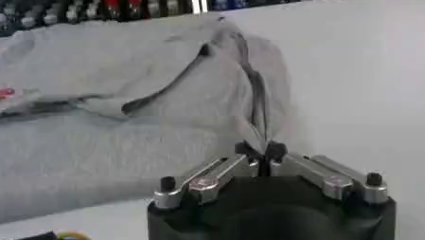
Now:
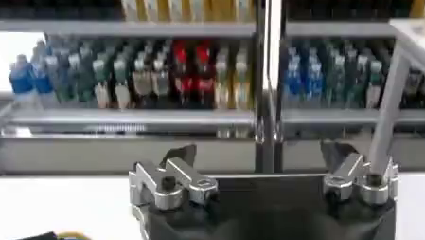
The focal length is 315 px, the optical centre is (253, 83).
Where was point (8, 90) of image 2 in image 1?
out of view
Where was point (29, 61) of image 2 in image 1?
out of view
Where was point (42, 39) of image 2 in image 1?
out of view
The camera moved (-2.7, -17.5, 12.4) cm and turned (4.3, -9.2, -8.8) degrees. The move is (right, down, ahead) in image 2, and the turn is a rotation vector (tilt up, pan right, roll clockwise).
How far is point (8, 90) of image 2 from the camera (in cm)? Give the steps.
Same point in image 1: out of view, so can't triangulate
Depth by eye: about 182.5 cm
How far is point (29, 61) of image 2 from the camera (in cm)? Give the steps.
Same point in image 1: out of view, so can't triangulate
Depth by eye: about 115.2 cm
